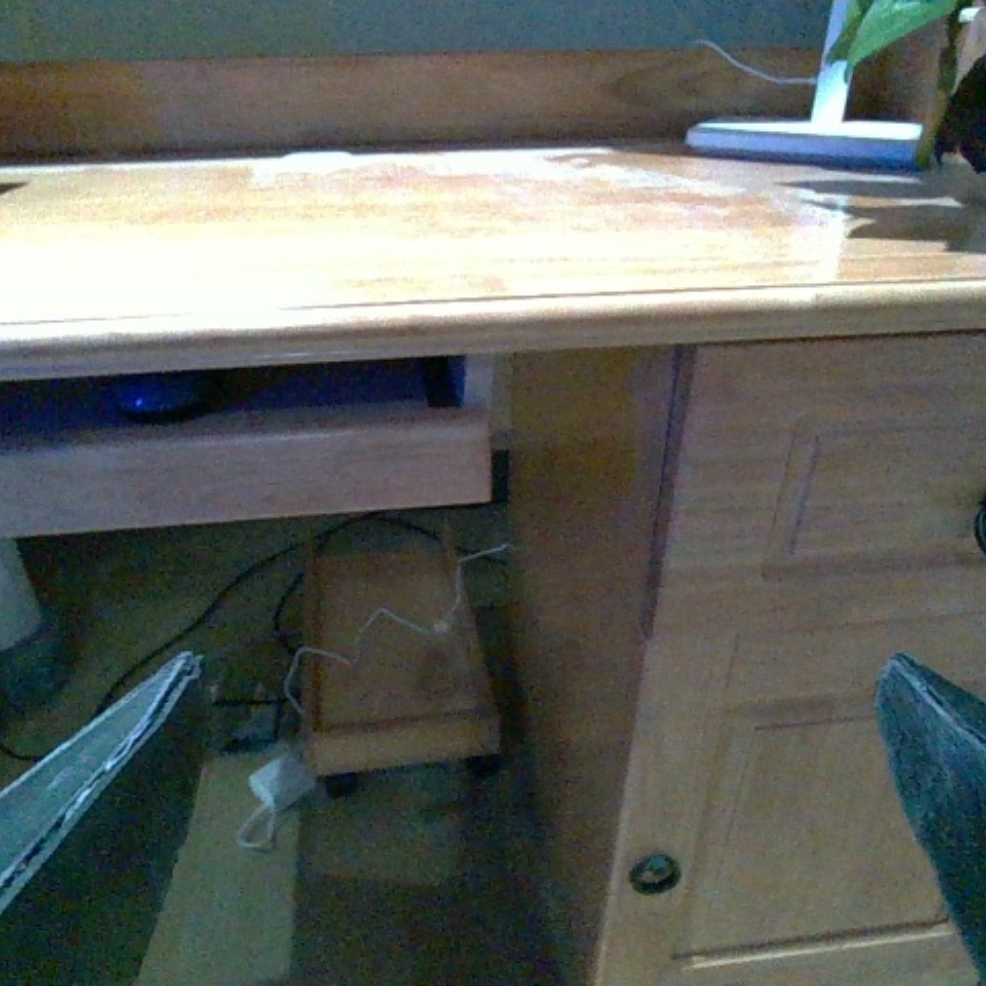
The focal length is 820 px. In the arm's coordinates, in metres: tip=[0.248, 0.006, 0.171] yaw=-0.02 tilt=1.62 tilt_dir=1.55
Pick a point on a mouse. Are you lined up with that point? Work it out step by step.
Mouse: pixel (161, 395)
Going straight down, the gripper lands at: (530, 896)
Error right in the picture: about -0.155 m
Error up in the picture: about 0.280 m
Picture right, in the arm's axes = (cos(yaw), sin(yaw)) = (cos(-0.02), sin(-0.02)) = (1.000, -0.020)
Picture up, in the arm's axes = (-sin(yaw), cos(yaw)) = (0.020, 1.000)
Move = error right * picture right + error up * picture up = -0.155 * (1.000, -0.020) + 0.280 * (0.020, 1.000) = (-0.149, 0.283) m
Target = tip + move = (0.248, 0.006) + (-0.149, 0.283) = (0.099, 0.289) m
Distance to move = sqrt((-0.149)^2 + 0.283^2) = 0.320 m
Lined up (within 0.02 m)? 0.320 >= 0.02, so no
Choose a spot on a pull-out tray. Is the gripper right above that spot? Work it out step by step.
Pull-out tray: pixel (140, 489)
Going straight down, the gripper lands at: (530, 896)
Error right in the picture: about -0.168 m
Error up in the picture: about 0.265 m
Picture right, in the arm's axes = (cos(yaw), sin(yaw)) = (cos(-0.02), sin(-0.02)) = (1.000, -0.020)
Picture up, in the arm's axes = (-sin(yaw), cos(yaw)) = (0.020, 1.000)
Move = error right * picture right + error up * picture up = -0.168 * (1.000, -0.020) + 0.265 * (0.020, 1.000) = (-0.163, 0.268) m
Target = tip + move = (0.248, 0.006) + (-0.163, 0.268) = (0.085, 0.274) m
Distance to move = sqrt((-0.163)^2 + 0.268^2) = 0.314 m
Lined up (within 0.02 m)? 0.314 >= 0.02, so no
